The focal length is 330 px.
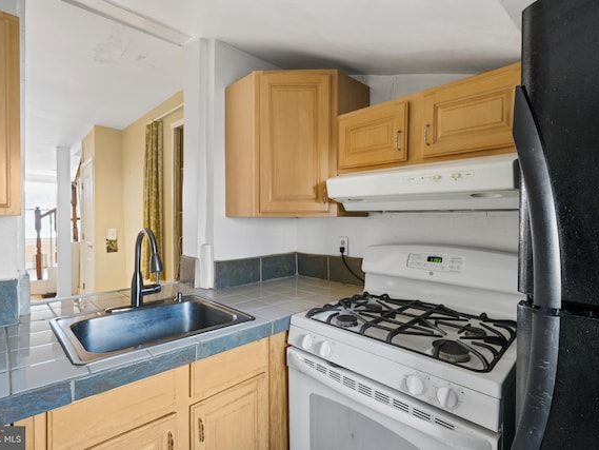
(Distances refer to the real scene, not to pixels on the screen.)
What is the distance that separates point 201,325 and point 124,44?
65.5 inches

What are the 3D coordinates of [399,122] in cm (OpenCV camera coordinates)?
(45, -46, 152)

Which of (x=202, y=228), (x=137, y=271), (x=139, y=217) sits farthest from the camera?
(x=139, y=217)

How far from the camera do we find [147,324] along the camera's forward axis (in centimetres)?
153

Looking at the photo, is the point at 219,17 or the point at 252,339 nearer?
the point at 252,339

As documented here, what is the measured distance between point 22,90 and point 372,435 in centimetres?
192

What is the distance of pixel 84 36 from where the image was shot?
1816 mm

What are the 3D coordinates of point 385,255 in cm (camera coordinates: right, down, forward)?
(45, 16, 175)

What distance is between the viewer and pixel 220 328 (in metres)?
1.25

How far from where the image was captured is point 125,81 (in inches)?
99.0

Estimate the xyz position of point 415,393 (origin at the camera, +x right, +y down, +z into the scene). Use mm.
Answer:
(347, 506, 1016)

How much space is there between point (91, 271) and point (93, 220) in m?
0.64

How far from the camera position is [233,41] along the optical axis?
179 centimetres

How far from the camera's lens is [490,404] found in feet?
2.95

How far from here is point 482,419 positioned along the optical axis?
2.99 feet

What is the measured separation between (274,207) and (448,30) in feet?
3.48

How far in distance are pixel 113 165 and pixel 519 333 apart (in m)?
4.40

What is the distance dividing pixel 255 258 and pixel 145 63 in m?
1.50

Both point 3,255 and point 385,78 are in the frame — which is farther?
point 385,78

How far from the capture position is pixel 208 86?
73.8 inches

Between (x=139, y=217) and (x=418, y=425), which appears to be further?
(x=139, y=217)

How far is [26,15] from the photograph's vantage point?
160 cm

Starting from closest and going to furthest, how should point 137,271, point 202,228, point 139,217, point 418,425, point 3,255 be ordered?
point 418,425
point 3,255
point 137,271
point 202,228
point 139,217
